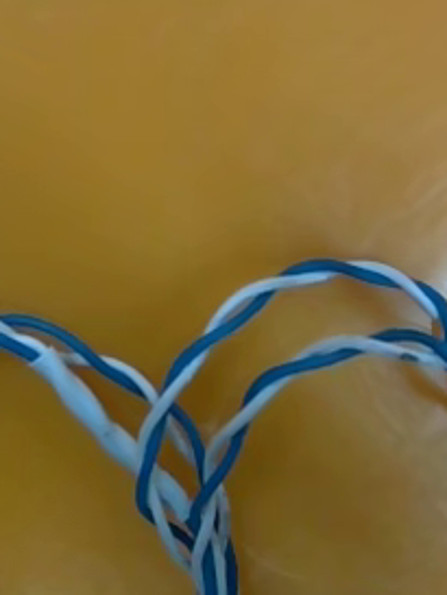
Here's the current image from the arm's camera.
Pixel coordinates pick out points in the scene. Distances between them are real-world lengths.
distance between the spot at 373,136 and the spot at 260,384: 2.8 cm.
the spot at 373,136 depth (from camera): 8.6 cm.
the spot at 315,18 camera depth: 8.2 cm.
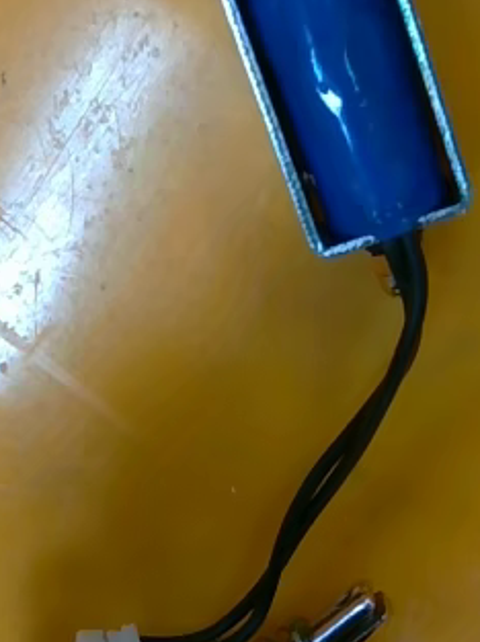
distance between the spot at 263,161 and the spot at 91,5: 2.5 cm.
the spot at 425,560 depth (from camera): 10.2 cm.
the spot at 431,612 camera depth: 10.5 cm.
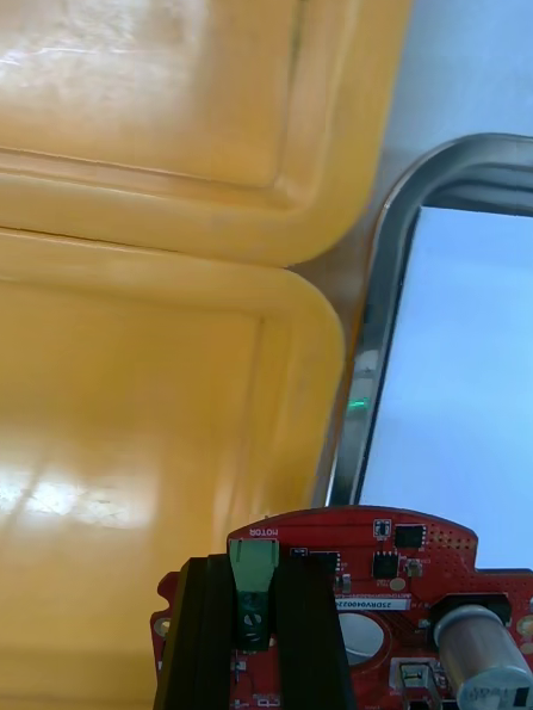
distance between the spot at 121,362 and the spot at 400,346: 12.5 cm.
the spot at 97,672 depth (from camera): 27.2 cm.
the spot at 457,596 camera depth: 11.3 cm.
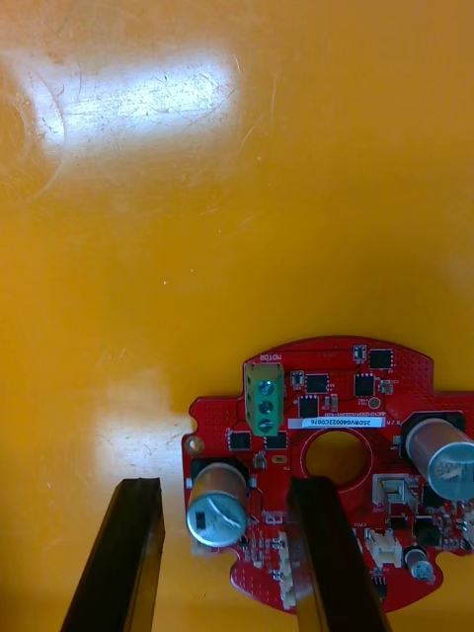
distance between the spot at 199,600 and the board @ 335,415: 9.5 cm.
the board @ 335,415 depth (from camera): 11.3 cm.
the spot at 199,600 camera depth: 14.4 cm.
